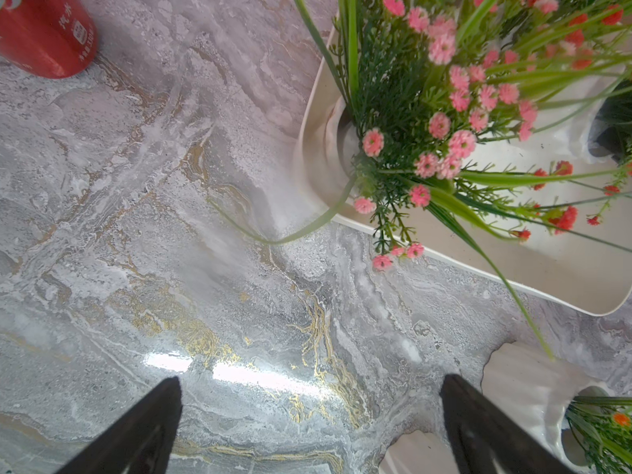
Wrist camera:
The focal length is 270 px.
Prompt: Swinging the camera right or left: which one points it more at the red can located at (42, 34)?
Response: Left.

Prompt: If the camera were centred on the red can located at (42, 34) and should pan to centre the pink plant located at (373, 142), which pan direction would be an error, right or left?
Response: Left.

